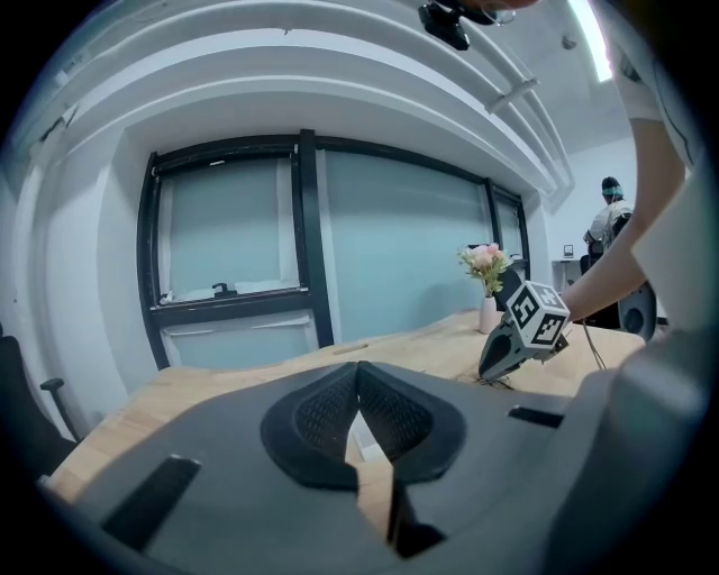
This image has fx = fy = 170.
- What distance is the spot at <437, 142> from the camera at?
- Relative to the camera, the spot at <437, 142> sits at a depth of 86.5 cm.
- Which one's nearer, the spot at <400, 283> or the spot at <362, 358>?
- In this photo, of the spot at <400, 283> and the spot at <362, 358>, the one closer to the camera is the spot at <362, 358>.
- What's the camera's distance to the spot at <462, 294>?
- In camera coordinates, the spot at <462, 294> has a depth of 128.5 cm.
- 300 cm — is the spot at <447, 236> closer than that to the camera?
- yes
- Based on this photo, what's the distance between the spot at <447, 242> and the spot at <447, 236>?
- The spot at <447, 242> and the spot at <447, 236> are 4.5 cm apart.
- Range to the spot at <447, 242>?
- Measured from the camera, the spot at <447, 242> is 119.5 cm away.
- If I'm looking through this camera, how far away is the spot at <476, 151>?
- The estimated depth of the spot at <476, 151> from the camera is 90.1 cm.
